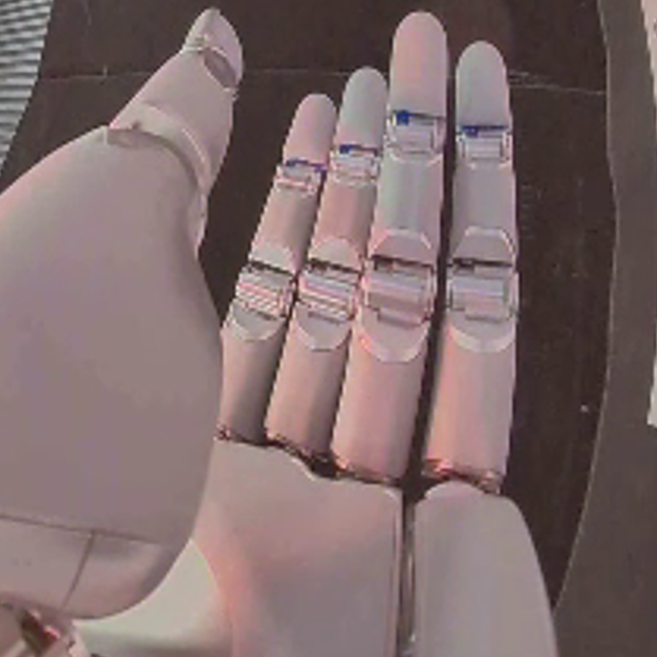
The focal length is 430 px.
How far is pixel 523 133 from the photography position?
0.657 metres

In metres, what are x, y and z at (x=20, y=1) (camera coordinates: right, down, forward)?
(-0.924, -0.800, 0.905)

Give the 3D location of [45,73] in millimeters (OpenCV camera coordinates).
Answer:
(-723, -522, 853)

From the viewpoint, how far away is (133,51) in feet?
2.607

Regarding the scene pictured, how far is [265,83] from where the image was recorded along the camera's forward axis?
73.2 cm

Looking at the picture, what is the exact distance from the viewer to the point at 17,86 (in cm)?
88.6

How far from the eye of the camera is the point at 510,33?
2.137ft

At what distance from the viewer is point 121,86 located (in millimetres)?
799

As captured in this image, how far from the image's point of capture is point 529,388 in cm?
65.2

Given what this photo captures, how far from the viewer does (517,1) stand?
2.122 feet

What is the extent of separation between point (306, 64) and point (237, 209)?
0.818 feet

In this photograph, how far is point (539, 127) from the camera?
25.72 inches

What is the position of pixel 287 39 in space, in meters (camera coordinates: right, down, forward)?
(-0.058, -0.429, 0.728)

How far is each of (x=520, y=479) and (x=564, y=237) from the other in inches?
11.47
